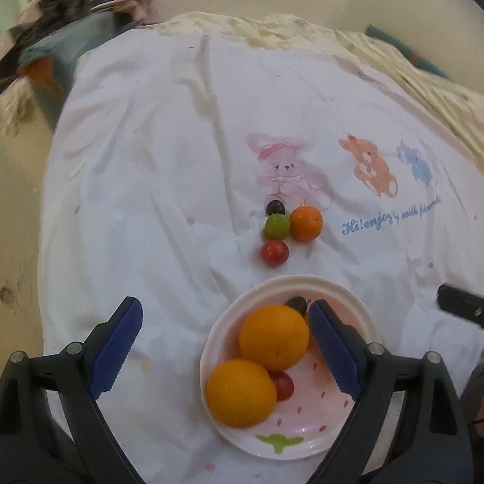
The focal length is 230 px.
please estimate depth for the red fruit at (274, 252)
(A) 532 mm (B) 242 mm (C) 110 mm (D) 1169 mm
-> B
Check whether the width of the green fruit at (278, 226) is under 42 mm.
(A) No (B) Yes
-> B
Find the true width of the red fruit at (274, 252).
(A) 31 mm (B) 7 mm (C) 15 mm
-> A
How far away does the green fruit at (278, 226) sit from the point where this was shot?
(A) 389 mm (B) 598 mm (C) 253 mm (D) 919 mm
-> C
